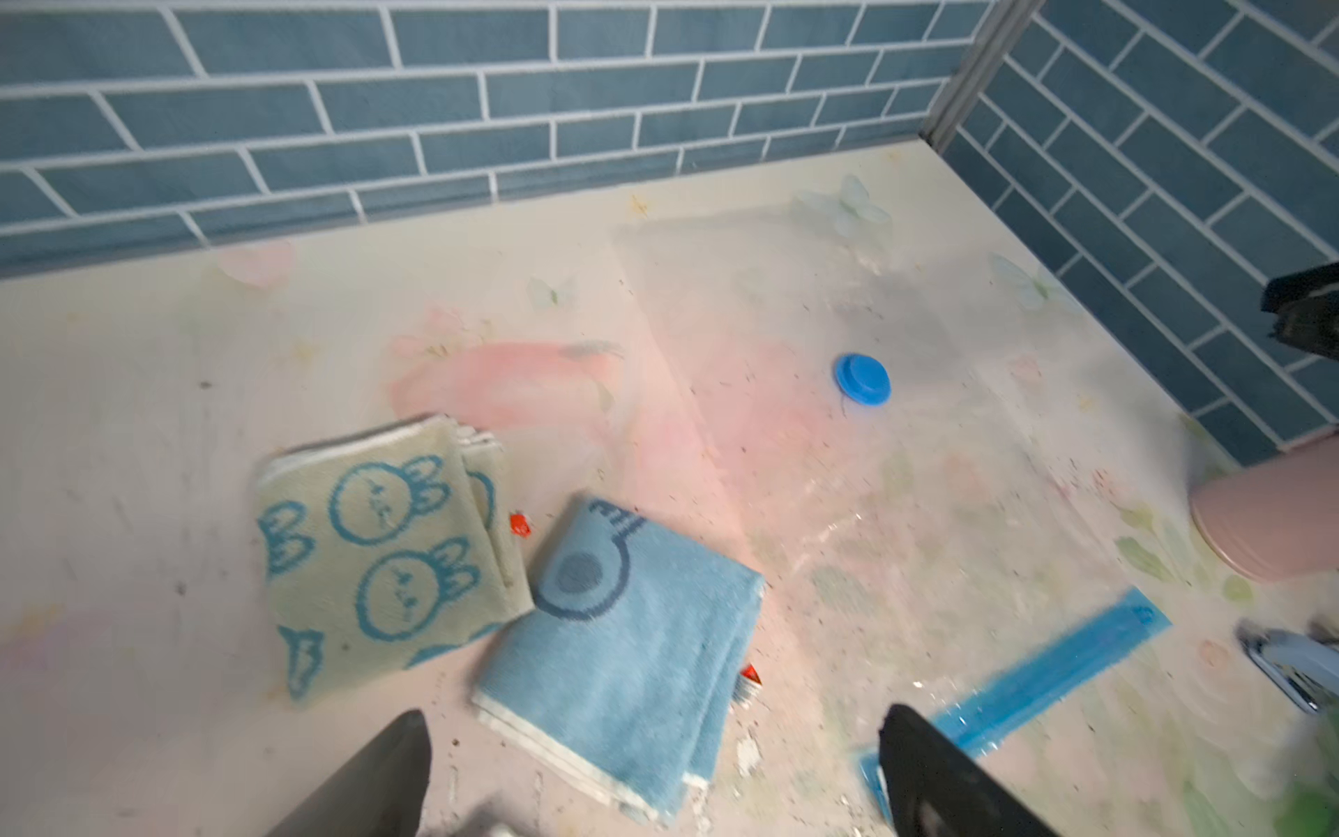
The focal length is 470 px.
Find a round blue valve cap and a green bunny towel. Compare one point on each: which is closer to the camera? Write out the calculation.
Round blue valve cap: pixel (862, 376), depth ≈ 42.1 cm
Green bunny towel: pixel (379, 510), depth ≈ 28.6 cm
Depths: 28.6 < 42.1
Closer to the camera: green bunny towel
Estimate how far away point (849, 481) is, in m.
0.380
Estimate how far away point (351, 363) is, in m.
0.347
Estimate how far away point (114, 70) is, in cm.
28.6
